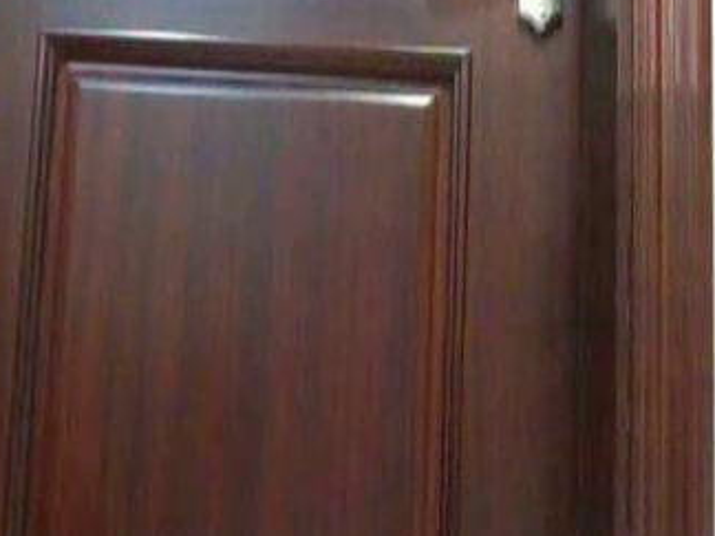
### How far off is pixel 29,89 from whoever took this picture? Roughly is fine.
Roughly 753 mm

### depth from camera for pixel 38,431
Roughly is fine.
Roughly 699 mm

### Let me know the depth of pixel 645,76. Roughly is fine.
Roughly 646 mm

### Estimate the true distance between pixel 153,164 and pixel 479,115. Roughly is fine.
Roughly 338 mm

